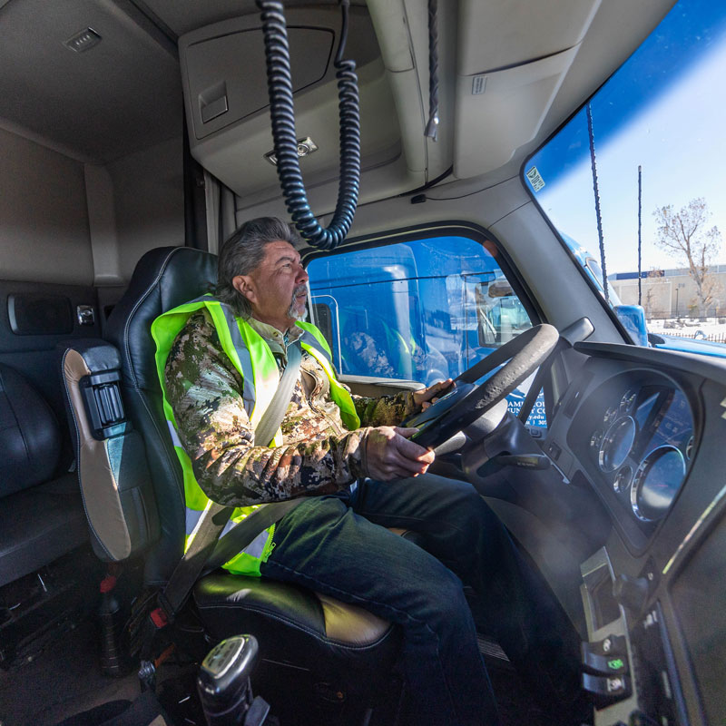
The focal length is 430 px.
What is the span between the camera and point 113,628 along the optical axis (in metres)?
1.66

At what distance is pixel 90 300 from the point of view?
255 centimetres

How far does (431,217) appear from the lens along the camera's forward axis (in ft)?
6.46

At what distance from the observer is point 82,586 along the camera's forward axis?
6.26 ft

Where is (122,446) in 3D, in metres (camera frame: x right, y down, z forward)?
(-0.71, 0.25, 1.25)

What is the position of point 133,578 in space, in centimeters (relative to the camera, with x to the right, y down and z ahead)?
(-95, 90, 177)

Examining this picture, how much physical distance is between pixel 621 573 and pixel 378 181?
5.66 ft

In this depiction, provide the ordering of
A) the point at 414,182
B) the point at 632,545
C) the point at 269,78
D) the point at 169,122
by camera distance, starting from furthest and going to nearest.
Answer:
the point at 169,122 > the point at 414,182 > the point at 632,545 > the point at 269,78

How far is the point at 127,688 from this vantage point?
159 centimetres

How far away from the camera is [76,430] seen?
122 cm

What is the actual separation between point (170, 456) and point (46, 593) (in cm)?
109

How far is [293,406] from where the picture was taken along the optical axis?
1455 millimetres

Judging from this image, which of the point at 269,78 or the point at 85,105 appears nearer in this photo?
the point at 269,78

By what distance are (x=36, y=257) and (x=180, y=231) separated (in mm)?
760

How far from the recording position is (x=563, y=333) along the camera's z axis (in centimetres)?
168

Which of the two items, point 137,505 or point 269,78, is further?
point 137,505

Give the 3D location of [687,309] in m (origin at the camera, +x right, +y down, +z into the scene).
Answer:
(0.93, -0.15, 1.22)

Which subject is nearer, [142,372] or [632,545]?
[632,545]

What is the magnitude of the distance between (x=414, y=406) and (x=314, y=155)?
123cm

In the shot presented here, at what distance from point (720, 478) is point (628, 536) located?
0.33m

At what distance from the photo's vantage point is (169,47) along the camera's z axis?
179 centimetres

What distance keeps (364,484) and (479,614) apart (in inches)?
22.5

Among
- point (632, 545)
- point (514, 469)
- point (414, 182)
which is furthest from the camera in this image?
point (414, 182)
